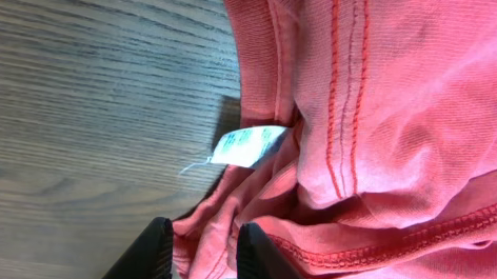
Q1. Once the photo is flipped left to right, which side of the frame holds the fabric at (x=385, y=14), left or right?
Options: right | left
A1. left

Q2. Which vertical edge of the frame is the closest one to the fabric at (x=385, y=14), left or right?
Options: right | left
A2. right

